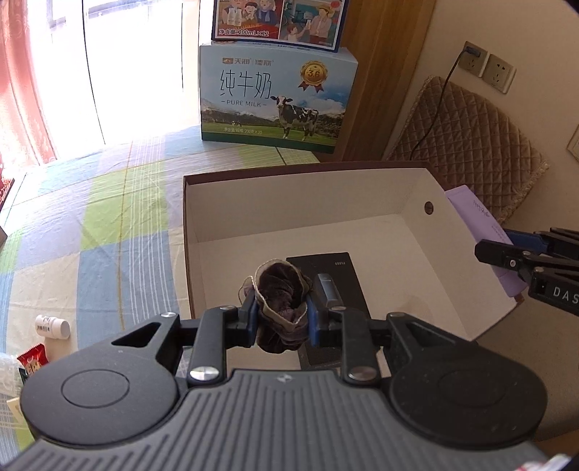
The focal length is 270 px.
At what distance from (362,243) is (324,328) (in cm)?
30.4

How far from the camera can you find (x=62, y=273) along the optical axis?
283mm

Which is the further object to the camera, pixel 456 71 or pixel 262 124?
pixel 456 71

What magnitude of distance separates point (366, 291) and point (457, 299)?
145mm

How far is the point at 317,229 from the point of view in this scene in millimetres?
390

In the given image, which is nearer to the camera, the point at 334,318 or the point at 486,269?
the point at 334,318

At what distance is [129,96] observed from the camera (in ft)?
3.980

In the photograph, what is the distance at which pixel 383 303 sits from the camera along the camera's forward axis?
326 mm

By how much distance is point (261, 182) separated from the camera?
0.982ft

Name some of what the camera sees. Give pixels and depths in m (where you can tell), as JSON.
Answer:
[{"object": "quilted brown cushion", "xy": [470, 145], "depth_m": 0.551}, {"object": "crumpled dark brown sock", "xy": [280, 297], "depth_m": 0.139}, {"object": "small white bottle", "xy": [53, 326]}, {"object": "checked tablecloth", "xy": [109, 217], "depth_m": 0.357}]

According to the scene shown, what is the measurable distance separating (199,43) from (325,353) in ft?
5.031

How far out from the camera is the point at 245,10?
0.336 metres

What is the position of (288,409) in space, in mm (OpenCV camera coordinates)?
(1, 38, 48)

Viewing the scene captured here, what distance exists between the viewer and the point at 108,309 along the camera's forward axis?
0.889 feet

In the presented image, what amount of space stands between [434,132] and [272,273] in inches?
28.33

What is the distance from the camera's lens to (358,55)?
1.857 ft

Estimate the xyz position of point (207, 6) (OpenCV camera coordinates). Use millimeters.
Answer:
(-392, -1149, 988)

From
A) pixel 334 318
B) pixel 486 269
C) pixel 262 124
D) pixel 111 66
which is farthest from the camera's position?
pixel 111 66
